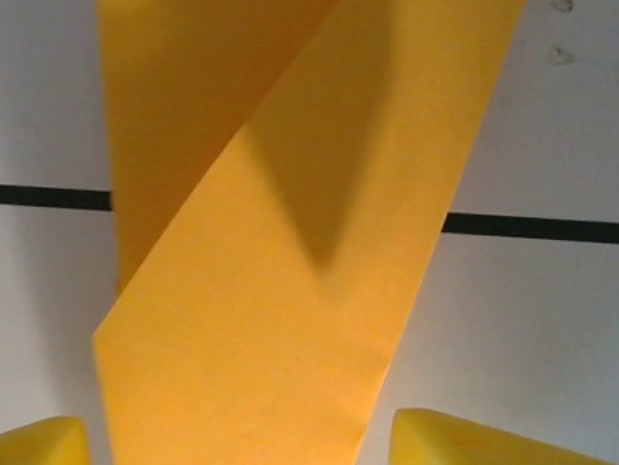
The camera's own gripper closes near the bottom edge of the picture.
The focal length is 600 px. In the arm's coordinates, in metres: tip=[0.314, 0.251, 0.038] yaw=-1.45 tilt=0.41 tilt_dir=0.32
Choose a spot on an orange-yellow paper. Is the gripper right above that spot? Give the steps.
Orange-yellow paper: at (299, 92)
Going straight down, the gripper lands at: (241, 419)
Gap right in the image ≈ 0.011 m
Gap up in the image ≈ 0.056 m
Image right, in the arm's axes = (cos(yaw), sin(yaw)) = (cos(-1.45), sin(-1.45)) = (0.121, -0.993)
Image up, in the arm's axes = (-sin(yaw), cos(yaw)) = (0.993, 0.121)
Move = gap right × image right + gap up × image up = 0.011 × (0.121, -0.993) + 0.056 × (0.993, 0.121) = (0.057, -0.004) m
Goal = tip + move = (0.314, 0.251) + (0.057, -0.004) = (0.371, 0.247) m
Length of the move = √(0.057² + (-0.004)²) = 0.057 m
Lined up (within 0.02 m)? 0.057 ≥ 0.02, so no
